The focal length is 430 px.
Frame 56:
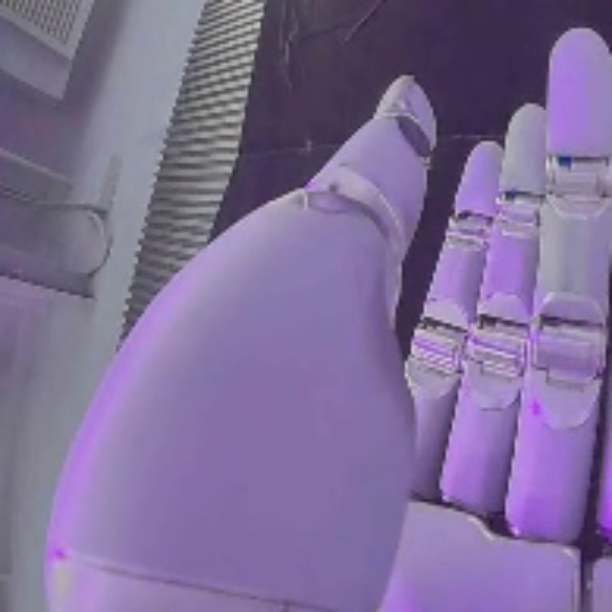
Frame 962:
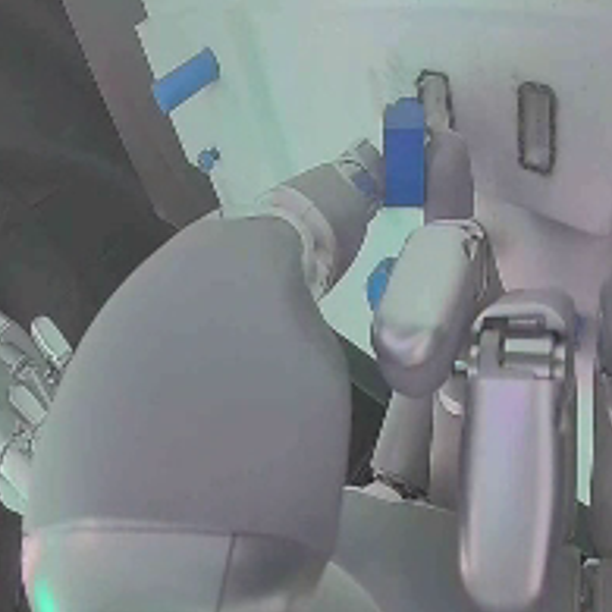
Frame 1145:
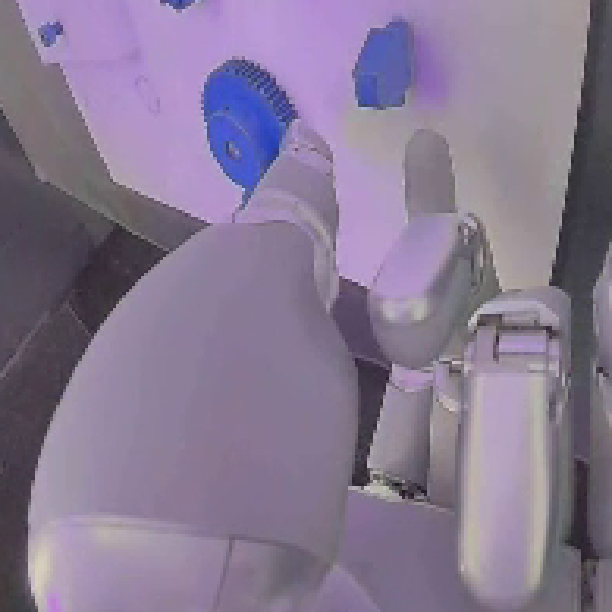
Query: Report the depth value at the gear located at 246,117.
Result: About 18 centimeters from the camera.
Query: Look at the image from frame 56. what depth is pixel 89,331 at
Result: About 182 centimeters.
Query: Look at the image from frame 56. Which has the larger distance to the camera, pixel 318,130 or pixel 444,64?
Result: Pixel 318,130 is the more distant one.
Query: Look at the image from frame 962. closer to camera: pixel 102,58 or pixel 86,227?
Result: Pixel 102,58.
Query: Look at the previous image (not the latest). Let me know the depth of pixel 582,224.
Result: Close to 11 centimeters.
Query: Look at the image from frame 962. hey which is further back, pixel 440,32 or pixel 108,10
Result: Looks like pixel 108,10.
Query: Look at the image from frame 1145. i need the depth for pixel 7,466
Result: Close to 88 centimeters.
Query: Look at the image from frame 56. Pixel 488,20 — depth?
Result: Looks like 73 centimeters.
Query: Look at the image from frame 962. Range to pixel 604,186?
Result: Roughly 10 centimeters from the viewpoint.
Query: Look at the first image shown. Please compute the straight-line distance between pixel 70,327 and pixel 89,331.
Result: About 15 centimeters, straight-line.
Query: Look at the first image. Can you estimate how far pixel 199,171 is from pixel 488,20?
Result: Somewhere around 104 centimeters.
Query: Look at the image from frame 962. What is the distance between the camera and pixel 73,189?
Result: Approximately 113 centimeters.
